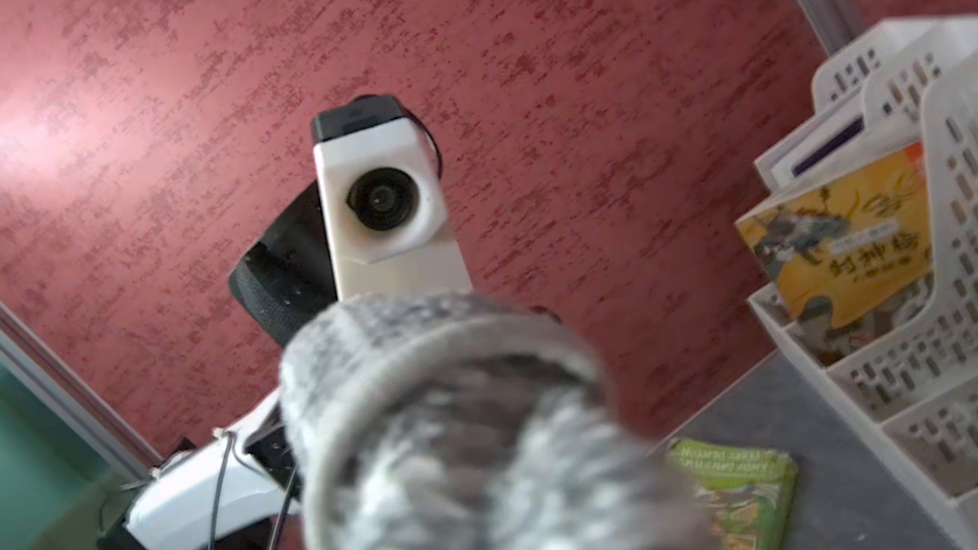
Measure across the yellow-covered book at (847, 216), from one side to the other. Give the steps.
Actual size ≈ 14.1 cm
Edge pixels: (821, 174), (895, 292)
Size in the image = √((895 - 821)² + (292 - 174)²) = 139 px
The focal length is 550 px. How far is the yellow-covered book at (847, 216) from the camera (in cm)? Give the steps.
Depth = focal length · actual size / size in the image = 550 · 14.1 / 139 = 55.8 cm
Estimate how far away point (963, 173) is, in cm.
46.6
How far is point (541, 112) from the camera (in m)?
0.690
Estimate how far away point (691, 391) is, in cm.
79.2
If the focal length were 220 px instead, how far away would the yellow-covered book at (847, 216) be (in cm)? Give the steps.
Depth = focal length · actual size / size in the image = 220 · 14.1 / 139 = 22.3 cm
